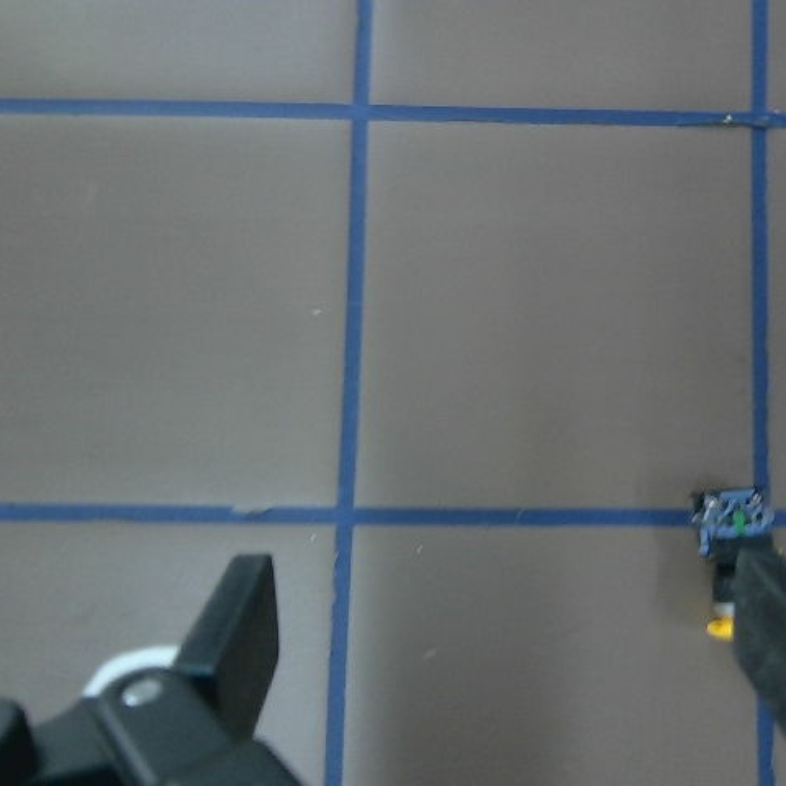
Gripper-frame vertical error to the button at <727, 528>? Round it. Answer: Down 9 centimetres.
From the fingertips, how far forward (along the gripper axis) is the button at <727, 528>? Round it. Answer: About 25 centimetres.
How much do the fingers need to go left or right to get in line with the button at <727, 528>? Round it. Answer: Right 14 centimetres.
